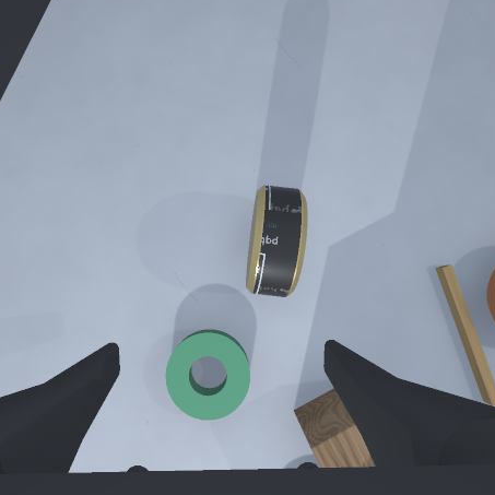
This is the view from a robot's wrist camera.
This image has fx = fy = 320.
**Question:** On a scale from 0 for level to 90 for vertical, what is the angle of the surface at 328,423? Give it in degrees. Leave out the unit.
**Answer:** 90

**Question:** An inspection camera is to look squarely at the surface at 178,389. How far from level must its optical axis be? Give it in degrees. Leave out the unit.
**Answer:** 90

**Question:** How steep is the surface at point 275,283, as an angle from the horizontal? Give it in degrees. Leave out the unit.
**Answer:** 52

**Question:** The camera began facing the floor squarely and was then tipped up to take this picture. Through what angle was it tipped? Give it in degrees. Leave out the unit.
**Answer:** 6

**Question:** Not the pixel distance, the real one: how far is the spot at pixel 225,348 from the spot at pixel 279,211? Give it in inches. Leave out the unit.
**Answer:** 5

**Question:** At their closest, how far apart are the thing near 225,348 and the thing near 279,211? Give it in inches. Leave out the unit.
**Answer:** 2

